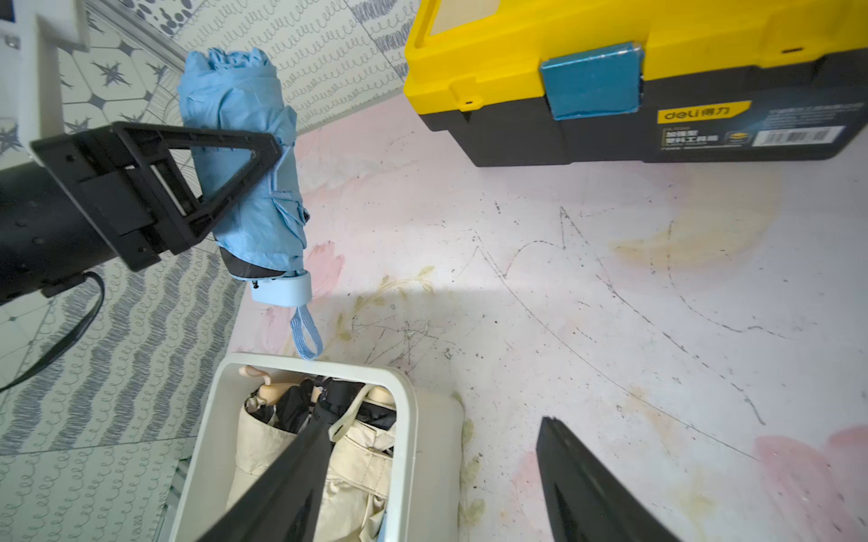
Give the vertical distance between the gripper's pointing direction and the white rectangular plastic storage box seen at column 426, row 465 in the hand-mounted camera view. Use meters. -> 0.158 m down
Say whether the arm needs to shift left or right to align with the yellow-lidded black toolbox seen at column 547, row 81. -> Right
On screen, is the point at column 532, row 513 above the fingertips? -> No
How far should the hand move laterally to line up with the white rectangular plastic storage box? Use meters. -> 0.004 m left
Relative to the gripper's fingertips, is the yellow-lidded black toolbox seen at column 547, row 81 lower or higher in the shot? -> Higher
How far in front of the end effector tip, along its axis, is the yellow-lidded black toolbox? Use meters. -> 0.213 m
